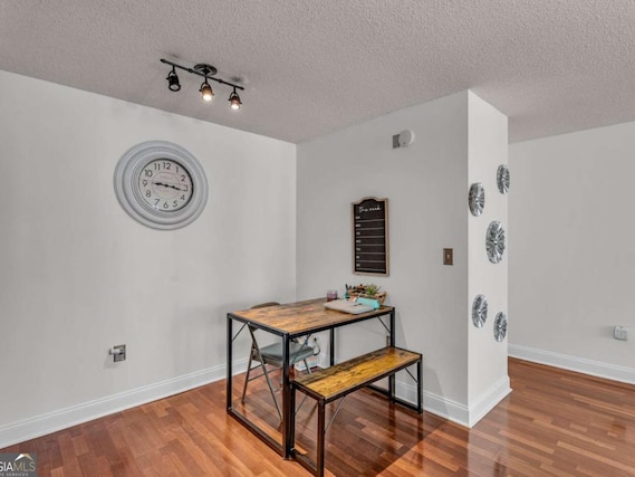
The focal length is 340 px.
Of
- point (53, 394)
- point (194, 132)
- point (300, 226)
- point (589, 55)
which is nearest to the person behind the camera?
point (589, 55)

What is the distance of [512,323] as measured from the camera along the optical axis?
12.6 feet

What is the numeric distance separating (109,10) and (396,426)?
9.82 ft

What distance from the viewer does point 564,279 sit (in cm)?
348

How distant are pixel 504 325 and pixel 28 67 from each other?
4.03 m

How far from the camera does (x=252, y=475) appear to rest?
1.95 m

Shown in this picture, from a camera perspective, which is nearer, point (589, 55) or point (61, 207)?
point (589, 55)

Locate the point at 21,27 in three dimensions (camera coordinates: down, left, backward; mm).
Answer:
(-1100, 1540, -1794)

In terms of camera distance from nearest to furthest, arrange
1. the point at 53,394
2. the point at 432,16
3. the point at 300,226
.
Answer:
the point at 432,16, the point at 53,394, the point at 300,226

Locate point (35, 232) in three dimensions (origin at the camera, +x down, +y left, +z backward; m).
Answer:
(-0.04, 1.94, -2.37)

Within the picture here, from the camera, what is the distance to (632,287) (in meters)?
3.09

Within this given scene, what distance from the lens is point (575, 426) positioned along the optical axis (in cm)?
237

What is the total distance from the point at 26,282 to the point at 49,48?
4.92ft

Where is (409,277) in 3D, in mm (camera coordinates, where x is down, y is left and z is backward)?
(323, -761, -2807)

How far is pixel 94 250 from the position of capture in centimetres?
260

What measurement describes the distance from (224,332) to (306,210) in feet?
5.01

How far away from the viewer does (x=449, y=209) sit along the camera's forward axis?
100 inches

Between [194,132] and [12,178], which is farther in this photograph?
[194,132]

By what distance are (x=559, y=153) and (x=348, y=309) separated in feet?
9.21

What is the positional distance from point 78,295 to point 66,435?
37.2 inches

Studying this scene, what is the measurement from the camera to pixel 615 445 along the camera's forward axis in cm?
215

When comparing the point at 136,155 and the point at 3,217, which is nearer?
the point at 3,217

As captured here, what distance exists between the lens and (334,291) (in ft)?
11.0
